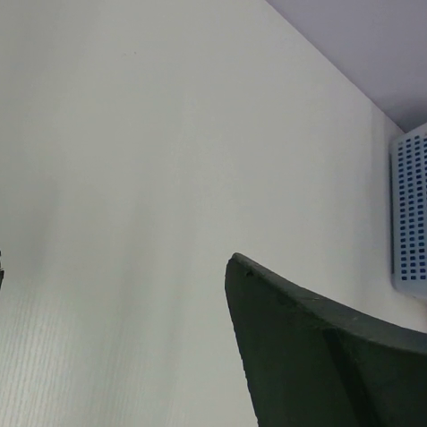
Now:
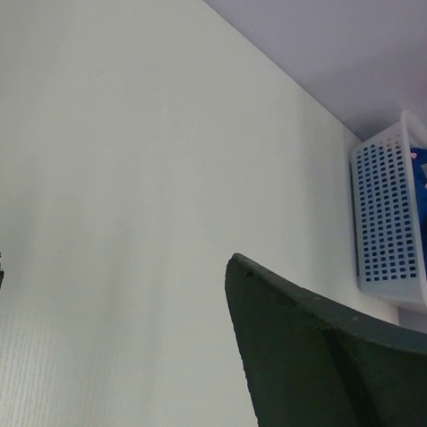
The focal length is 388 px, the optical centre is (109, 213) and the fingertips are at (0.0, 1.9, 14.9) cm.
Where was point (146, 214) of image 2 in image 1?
[169, 208]
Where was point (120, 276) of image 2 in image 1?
[140, 270]
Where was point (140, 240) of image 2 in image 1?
[162, 234]
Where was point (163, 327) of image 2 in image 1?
[184, 322]
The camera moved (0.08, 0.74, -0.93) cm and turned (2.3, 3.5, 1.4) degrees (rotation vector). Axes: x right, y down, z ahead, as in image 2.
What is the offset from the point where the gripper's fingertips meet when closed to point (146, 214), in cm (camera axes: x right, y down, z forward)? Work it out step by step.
In image 1: (169, 208)
Lens distortion: small
With the camera's turn undone = (169, 208) rotated by (-2.3, -3.5, -1.4) degrees = (145, 222)
Shift in y = 222 - 214 = 8 px, too small to triangulate
Depth by eye ≈ 40.0 cm
Right of the camera = (x - centre x) * depth / focal length = (146 - 109) * 40.0 / 388 = 3.8 cm
Down from the camera = (y - centre y) * depth / focal length = (214 - 213) * 40.0 / 388 = 0.1 cm
From the fingertips = (right, down, depth) - fingertips = (3.8, 0.1, 40.0) - (0.0, 1.9, 14.9) = (3.8, -1.8, 25.1) cm
Would closing now pinch that exact spot? no
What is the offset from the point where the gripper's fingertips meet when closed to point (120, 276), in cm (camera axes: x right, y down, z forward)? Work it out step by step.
In image 1: (140, 270)
Lens distortion: small
With the camera's turn undone = (140, 270) rotated by (-2.3, -3.5, -1.4) degrees = (118, 285)
Shift in y = 285 - 276 = 9 px, too small to triangulate
Depth by eye ≈ 36.5 cm
Right of the camera = (x - centre x) * depth / focal length = (120 - 109) * 36.5 / 388 = 1.0 cm
Down from the camera = (y - centre y) * depth / focal length = (276 - 213) * 36.5 / 388 = 5.9 cm
From the fingertips = (right, down, depth) - fingertips = (1.0, 5.9, 36.5) - (0.0, 1.9, 14.9) = (1.0, 4.0, 21.6) cm
Would closing now pinch that exact spot? no
